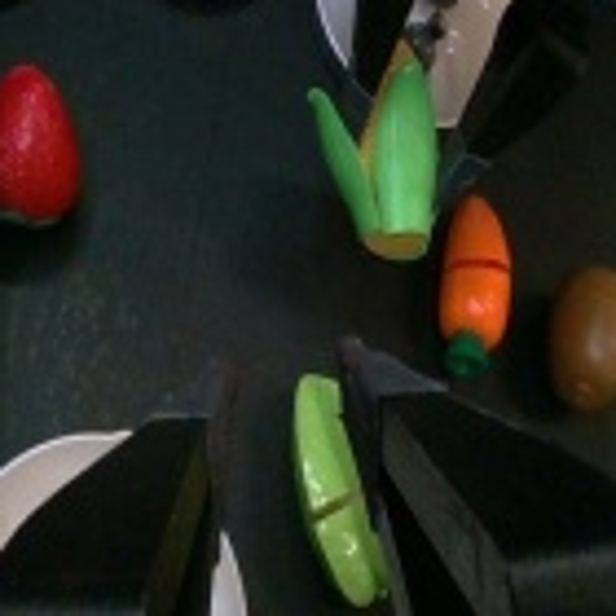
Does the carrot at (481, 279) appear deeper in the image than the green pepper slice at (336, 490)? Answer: yes
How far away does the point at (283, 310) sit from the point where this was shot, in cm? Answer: about 35.8 cm
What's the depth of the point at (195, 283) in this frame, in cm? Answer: about 34.9 cm
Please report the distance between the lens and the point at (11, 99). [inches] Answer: about 11.6 in
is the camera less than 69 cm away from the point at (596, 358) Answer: yes
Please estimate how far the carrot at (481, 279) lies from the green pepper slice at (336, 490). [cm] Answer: about 12.3 cm
